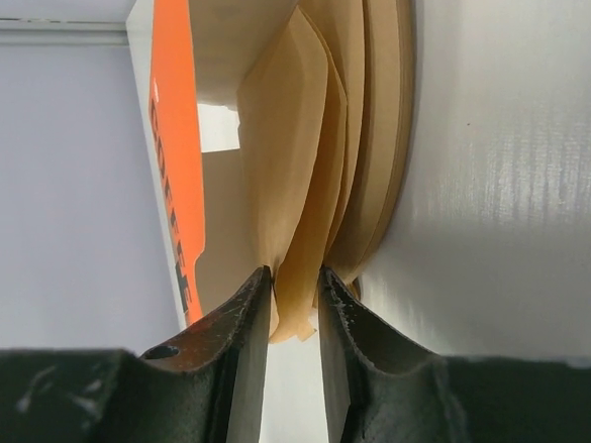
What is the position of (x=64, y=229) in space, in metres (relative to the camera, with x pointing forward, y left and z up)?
(0.680, 0.395, -0.014)

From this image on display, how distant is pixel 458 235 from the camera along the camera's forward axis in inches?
4.15

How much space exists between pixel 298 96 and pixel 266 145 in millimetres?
27

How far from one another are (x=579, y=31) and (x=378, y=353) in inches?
2.73

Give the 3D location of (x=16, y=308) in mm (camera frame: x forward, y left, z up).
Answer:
(675, 472, -147)

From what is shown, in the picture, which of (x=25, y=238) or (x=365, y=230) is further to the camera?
(x=25, y=238)

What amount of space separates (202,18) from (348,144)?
0.188ft

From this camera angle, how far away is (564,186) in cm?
7.8

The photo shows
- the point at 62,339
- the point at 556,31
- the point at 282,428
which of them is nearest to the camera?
the point at 556,31

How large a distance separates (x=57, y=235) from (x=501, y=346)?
2.419 ft

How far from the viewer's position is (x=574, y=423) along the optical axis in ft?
0.10

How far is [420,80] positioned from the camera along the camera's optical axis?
0.11 meters

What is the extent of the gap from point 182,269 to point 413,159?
0.11m

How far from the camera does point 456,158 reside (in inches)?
3.97

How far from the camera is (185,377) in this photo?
43 mm

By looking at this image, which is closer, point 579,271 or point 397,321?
point 579,271

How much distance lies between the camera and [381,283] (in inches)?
5.56

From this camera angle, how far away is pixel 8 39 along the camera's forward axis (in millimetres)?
580

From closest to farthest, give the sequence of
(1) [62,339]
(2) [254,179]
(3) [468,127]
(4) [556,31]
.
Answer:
(4) [556,31] < (3) [468,127] < (2) [254,179] < (1) [62,339]

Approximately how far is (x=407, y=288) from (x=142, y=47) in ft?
1.62

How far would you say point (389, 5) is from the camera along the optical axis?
0.10 metres

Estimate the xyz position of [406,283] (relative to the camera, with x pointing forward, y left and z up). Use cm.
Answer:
(12.8, -3.6, -2.0)

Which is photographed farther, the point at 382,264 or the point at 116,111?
the point at 116,111
